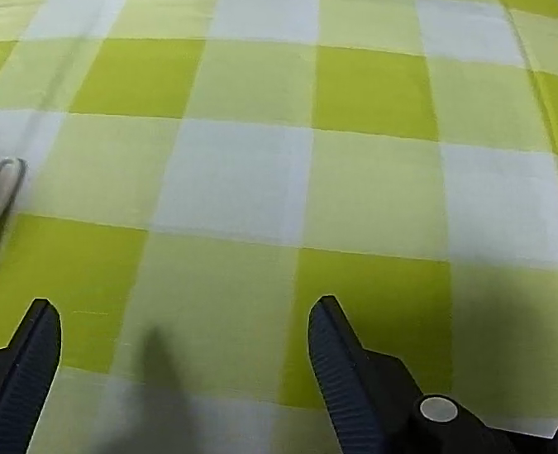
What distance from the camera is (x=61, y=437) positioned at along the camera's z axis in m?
0.14

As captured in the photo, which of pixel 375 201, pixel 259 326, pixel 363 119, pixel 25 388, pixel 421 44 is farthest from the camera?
pixel 421 44

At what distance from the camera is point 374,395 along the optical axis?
0.09 meters

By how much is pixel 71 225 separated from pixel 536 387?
0.18m

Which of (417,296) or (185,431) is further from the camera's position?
(417,296)

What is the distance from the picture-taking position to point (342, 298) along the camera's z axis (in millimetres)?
175

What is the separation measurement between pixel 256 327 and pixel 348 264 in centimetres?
4.0

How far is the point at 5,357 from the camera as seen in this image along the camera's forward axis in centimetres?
8.8

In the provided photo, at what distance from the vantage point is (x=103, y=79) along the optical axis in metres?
0.23

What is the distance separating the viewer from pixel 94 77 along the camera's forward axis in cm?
23.4

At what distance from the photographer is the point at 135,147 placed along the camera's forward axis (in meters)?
0.21

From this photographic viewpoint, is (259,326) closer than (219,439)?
No

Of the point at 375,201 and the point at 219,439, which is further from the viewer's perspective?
the point at 375,201

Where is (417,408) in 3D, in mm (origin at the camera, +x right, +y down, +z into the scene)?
(25, 32, 84)

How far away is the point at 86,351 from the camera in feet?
0.53

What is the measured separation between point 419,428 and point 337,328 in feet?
0.11

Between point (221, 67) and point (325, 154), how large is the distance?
0.235 ft

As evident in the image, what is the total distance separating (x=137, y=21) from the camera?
258mm

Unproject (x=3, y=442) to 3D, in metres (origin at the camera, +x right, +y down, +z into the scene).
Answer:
(-0.046, 0.039, 0.074)

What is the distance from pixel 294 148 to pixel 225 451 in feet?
0.40

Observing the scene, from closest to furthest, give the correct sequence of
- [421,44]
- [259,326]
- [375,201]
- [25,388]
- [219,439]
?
[25,388]
[219,439]
[259,326]
[375,201]
[421,44]

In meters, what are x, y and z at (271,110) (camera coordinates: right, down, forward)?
(-0.003, -0.051, 0.221)

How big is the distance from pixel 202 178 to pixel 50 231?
65 mm
